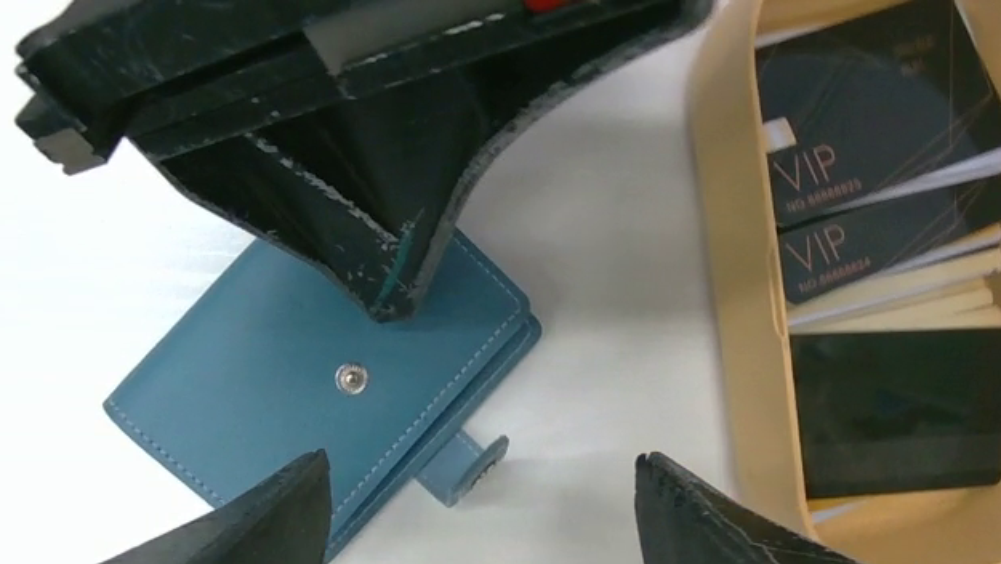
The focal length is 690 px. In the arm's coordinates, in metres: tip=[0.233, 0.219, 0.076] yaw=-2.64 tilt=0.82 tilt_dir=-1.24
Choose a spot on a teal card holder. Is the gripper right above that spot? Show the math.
Teal card holder: at (277, 377)
Spot straight below the gripper: (450, 427)
Error right in the picture ≈ -0.050 m
Error up in the picture ≈ 0.016 m
Picture right, in the arm's axes = (cos(yaw), sin(yaw)) = (cos(-2.64), sin(-2.64)) = (-0.877, -0.481)
Picture up, in the arm's axes = (-sin(yaw), cos(yaw)) = (0.481, -0.877)
Move = error right × picture right + error up × picture up = -0.050 × (-0.877, -0.481) + 0.016 × (0.481, -0.877) = (0.052, 0.010) m
Goal = tip + move = (0.233, 0.219) + (0.052, 0.010) = (0.285, 0.229) m
Length of the move = √(0.052² + 0.010²) = 0.053 m
Lined up (within 0.02 m)? 0.053 ≥ 0.02, so no
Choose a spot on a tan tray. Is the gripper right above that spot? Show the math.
Tan tray: at (942, 537)
Spot straight below the gripper: (450, 427)
Error right in the picture ≈ 0.160 m
Error up in the picture ≈ -0.040 m
Picture right, in the arm's axes = (cos(yaw), sin(yaw)) = (cos(-2.64), sin(-2.64)) = (-0.877, -0.481)
Picture up, in the arm's axes = (-sin(yaw), cos(yaw)) = (0.481, -0.877)
Move = error right × picture right + error up × picture up = 0.160 × (-0.877, -0.481) + (-0.040) × (0.481, -0.877) = (-0.160, -0.042) m
Goal = tip + move = (0.233, 0.219) + (-0.160, -0.042) = (0.073, 0.177) m
Length of the move = √((-0.160)² + (-0.042)²) = 0.165 m
Lined up (within 0.02 m)? 0.165 ≥ 0.02, so no
